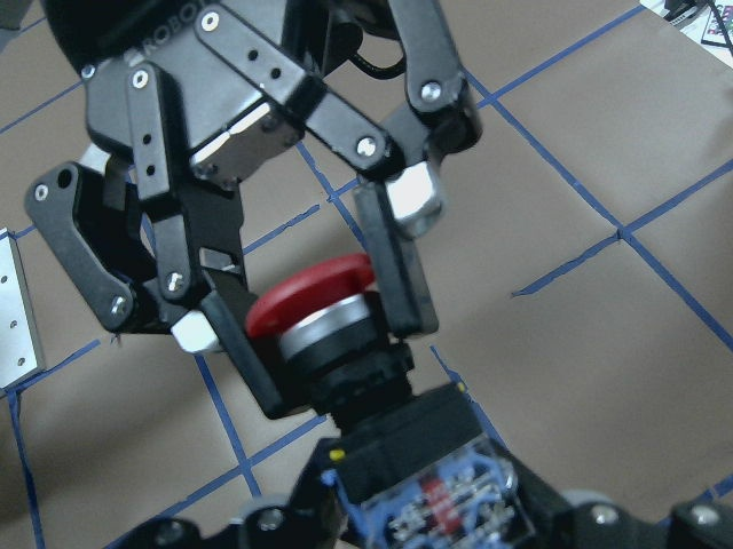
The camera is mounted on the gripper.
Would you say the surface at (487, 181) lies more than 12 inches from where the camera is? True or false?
true
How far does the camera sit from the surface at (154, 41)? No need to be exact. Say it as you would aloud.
six inches
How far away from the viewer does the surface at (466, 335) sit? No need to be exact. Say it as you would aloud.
twenty-two inches
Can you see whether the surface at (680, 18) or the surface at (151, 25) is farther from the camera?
the surface at (680, 18)
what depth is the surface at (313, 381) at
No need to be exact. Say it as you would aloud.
six inches
